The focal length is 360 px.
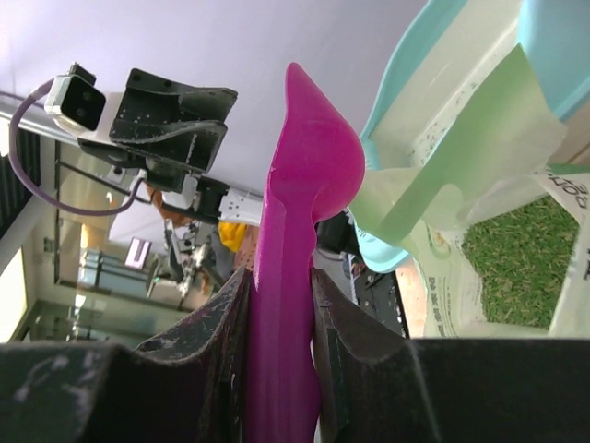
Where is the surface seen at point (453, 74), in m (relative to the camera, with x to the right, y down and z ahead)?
(0.283, -0.268, 0.641)

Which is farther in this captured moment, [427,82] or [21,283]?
[21,283]

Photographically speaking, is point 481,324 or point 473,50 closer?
point 481,324

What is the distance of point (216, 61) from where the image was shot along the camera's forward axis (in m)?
0.800

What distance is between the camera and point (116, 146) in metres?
0.370

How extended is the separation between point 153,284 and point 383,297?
399.2 centimetres

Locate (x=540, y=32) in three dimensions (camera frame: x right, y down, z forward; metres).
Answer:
(0.224, -0.175, 0.326)

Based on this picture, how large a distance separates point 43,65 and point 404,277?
35.47 inches

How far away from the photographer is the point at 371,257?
57.8 centimetres

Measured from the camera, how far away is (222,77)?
2.717ft

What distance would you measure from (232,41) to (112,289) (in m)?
4.412

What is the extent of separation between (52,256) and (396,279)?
478.2cm

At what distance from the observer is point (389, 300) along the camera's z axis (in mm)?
672

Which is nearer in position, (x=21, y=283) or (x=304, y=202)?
(x=304, y=202)

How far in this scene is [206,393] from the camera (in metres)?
0.060

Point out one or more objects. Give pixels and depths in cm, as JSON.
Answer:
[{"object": "magenta scoop", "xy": [297, 185], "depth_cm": 15.3}]

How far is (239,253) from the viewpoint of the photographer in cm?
120.3

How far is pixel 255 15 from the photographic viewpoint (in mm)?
729
